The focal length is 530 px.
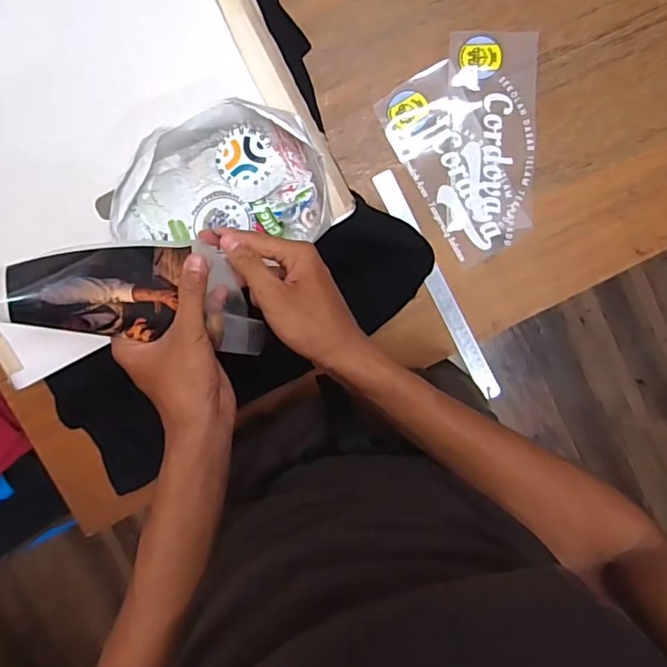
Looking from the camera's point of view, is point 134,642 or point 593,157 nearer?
point 134,642

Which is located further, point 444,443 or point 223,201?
point 223,201

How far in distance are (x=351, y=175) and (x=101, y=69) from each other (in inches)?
12.62

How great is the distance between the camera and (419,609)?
26.1 cm

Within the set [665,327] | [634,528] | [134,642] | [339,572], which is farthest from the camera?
[665,327]

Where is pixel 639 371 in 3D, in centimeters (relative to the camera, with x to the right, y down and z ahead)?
(87.3, 9.7, 158.7)

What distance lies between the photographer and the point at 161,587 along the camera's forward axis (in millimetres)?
382

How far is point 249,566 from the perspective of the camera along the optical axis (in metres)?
0.351

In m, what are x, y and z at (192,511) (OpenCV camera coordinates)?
(-0.102, 0.125, 0.390)

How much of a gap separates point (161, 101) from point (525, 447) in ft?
1.475

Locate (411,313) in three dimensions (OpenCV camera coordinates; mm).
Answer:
(103, -30, 707)

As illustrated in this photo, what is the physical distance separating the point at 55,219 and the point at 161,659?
1.293 ft

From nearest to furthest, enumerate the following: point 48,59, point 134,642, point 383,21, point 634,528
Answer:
point 134,642 < point 634,528 < point 48,59 < point 383,21

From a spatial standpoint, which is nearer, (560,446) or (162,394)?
(162,394)

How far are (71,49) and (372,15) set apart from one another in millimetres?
359

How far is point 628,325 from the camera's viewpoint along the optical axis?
1.536m

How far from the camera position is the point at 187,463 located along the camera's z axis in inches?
15.10

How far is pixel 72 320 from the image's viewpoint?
0.363 meters

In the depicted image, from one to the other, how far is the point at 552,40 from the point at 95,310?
0.625m

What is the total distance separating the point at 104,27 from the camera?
46.8cm

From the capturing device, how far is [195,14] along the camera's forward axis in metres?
0.464

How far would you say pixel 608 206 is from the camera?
0.675 meters

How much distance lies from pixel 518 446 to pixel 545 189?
1.334 feet
